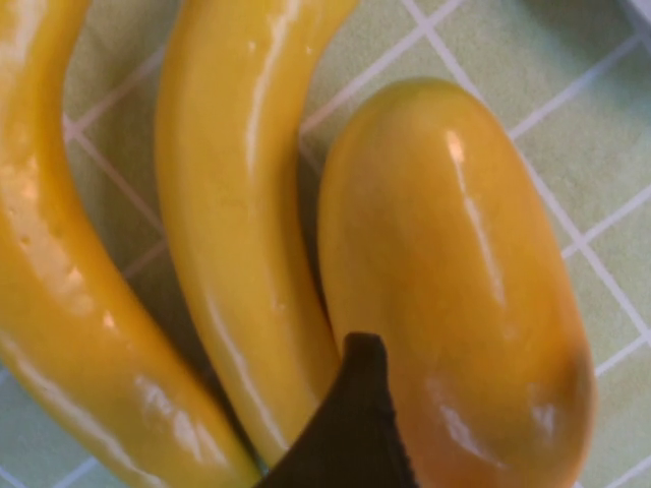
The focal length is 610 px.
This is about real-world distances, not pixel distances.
From the spot at pixel (497, 196) to the spot at pixel (622, 214) it is 7 cm.
The spot at pixel (140, 101) is at a depth of 17 cm.
The spot at pixel (518, 337) is at a depth of 12 cm.
In this image, the depth of the spot at pixel (622, 214) is roughly 17 cm.
The spot at pixel (84, 286) is more remote from the camera than the spot at pixel (497, 196) by 3 cm.
A straight line from the spot at pixel (401, 74) to the spot at pixel (84, 286) would be 10 cm long.
Straight-line distance, the spot at pixel (140, 101) to the spot at pixel (179, 194): 4 cm.
